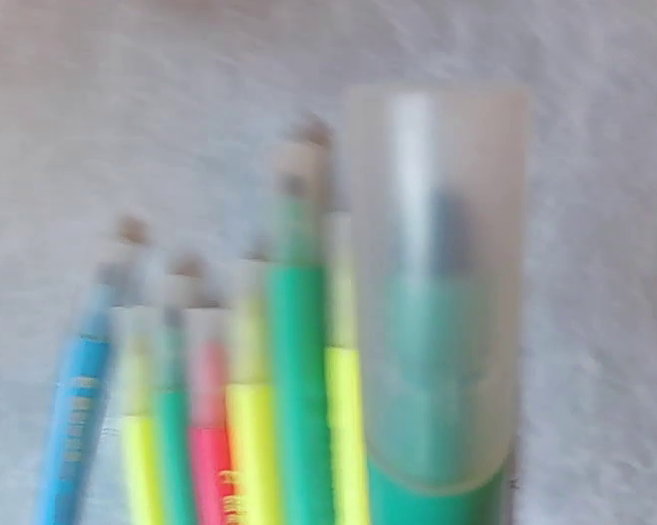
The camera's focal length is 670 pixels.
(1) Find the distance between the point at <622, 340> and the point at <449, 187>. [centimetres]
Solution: 12.5 centimetres
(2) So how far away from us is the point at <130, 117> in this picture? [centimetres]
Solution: 23.3 centimetres
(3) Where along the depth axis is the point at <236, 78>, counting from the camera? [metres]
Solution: 0.213 metres
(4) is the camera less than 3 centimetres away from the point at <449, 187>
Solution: no
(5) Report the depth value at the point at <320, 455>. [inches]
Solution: 7.1 inches
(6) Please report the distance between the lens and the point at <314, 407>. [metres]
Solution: 0.181 metres
